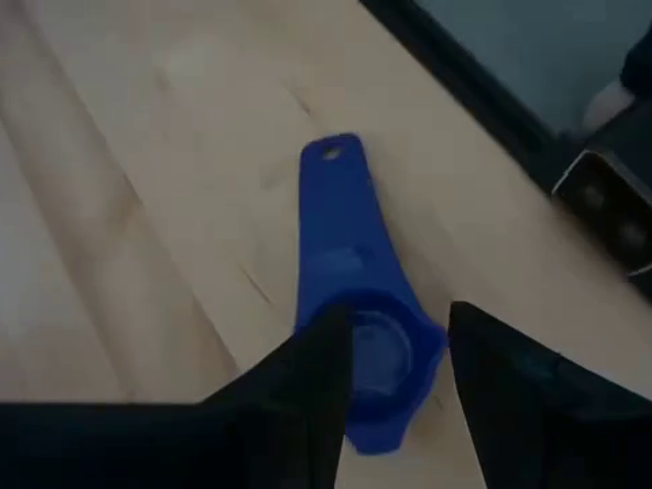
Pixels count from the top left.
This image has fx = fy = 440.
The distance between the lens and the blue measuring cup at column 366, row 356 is 17 centimeters.
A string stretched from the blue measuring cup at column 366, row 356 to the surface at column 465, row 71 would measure 14 centimeters.
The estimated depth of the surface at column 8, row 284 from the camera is 24 centimeters.
